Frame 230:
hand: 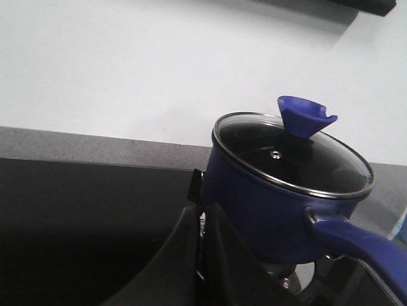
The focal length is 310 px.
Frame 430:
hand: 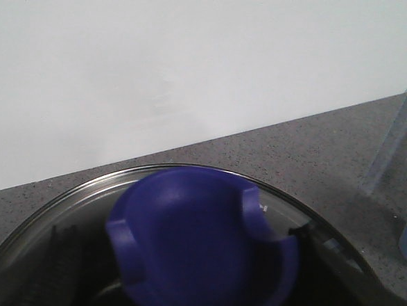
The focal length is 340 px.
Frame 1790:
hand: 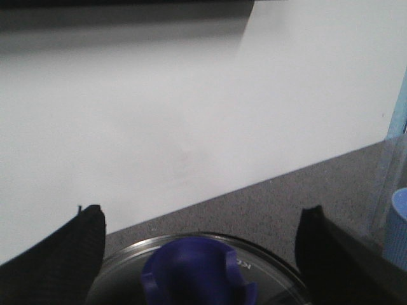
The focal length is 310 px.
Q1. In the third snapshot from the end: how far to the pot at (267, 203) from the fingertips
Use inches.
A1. 6.6

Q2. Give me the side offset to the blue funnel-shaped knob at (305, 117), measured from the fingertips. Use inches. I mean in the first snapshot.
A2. 3.7 to the right

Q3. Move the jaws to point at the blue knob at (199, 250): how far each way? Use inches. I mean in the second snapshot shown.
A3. 0.2 to the right, 0.1 up

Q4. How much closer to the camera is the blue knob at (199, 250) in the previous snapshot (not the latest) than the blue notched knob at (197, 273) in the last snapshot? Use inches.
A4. 2.6

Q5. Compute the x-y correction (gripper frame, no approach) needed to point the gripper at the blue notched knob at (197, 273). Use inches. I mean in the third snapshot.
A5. 0.1 to the left, 2.4 down

